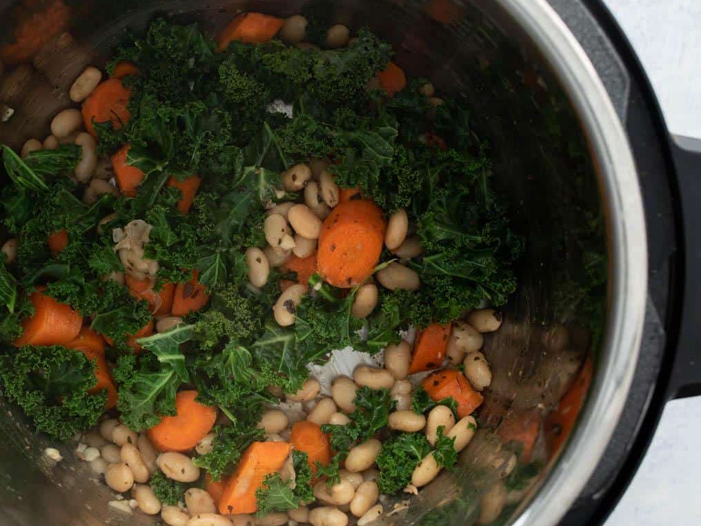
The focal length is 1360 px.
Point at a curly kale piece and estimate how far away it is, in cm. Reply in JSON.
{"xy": [52, 388], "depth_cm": 58.5}
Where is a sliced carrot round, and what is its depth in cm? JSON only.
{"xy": [350, 241], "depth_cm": 59.8}
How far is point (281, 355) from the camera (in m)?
0.60
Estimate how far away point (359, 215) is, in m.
0.60
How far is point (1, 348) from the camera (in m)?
0.59
